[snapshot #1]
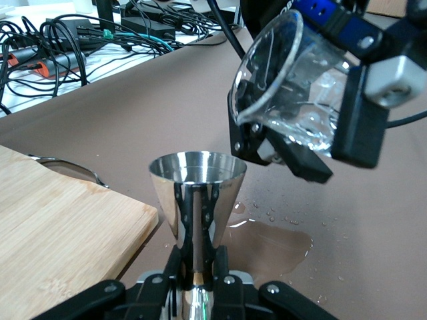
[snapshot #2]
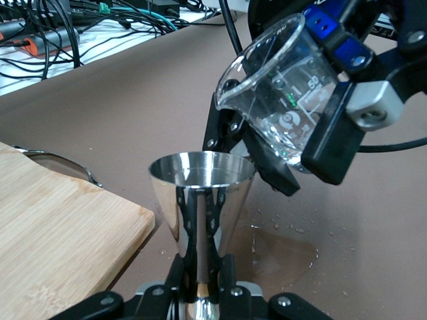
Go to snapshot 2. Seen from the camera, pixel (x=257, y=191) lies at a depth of 31 cm.
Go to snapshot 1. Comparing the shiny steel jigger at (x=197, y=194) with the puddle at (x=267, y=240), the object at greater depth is the puddle.
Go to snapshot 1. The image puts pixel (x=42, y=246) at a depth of 20 cm.
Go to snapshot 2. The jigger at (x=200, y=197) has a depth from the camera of 10 cm.
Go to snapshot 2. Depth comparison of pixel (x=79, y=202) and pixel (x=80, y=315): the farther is pixel (x=79, y=202).
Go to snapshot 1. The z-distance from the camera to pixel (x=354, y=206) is 30 cm.
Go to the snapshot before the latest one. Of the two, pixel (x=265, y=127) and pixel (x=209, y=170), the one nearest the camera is pixel (x=209, y=170).
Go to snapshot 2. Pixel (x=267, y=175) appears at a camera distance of 18 cm.
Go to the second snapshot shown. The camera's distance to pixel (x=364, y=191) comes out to 33 cm.
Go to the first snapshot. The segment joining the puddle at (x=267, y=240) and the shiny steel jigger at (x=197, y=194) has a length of 16 cm.
